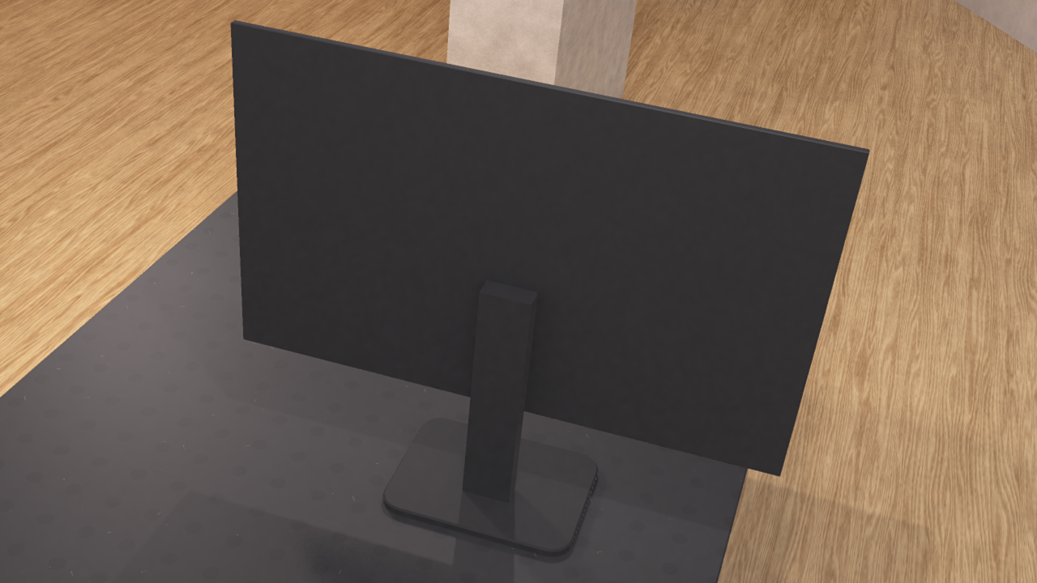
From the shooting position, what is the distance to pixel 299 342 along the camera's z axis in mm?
1387

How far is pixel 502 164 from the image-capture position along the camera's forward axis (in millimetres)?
1195

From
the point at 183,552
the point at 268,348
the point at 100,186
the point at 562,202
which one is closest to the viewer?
the point at 562,202

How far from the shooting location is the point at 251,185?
1.293 metres

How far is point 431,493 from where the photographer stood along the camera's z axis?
1388 millimetres

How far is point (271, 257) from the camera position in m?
1.336

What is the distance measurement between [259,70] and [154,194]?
2.037 meters

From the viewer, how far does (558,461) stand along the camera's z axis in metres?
1.452

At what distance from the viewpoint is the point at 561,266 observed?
1236 millimetres

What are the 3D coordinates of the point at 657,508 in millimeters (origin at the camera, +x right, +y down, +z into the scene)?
(159, 249, 1416)

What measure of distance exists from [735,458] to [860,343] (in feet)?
5.473

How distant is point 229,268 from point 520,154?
0.706 metres

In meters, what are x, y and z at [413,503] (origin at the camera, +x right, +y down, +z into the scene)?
(-0.117, 0.236, 1.372)

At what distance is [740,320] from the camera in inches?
47.60

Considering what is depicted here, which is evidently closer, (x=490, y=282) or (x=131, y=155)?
(x=490, y=282)

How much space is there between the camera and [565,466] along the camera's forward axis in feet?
4.743

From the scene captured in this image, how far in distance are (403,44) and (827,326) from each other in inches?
73.12

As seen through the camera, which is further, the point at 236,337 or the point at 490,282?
the point at 236,337

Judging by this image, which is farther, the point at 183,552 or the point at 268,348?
the point at 268,348

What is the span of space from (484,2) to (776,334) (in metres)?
1.903

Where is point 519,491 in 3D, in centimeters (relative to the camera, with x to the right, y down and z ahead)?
(0.1, 22.7, 140.4)

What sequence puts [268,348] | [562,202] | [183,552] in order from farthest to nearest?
[268,348]
[183,552]
[562,202]

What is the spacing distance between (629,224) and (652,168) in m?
0.066
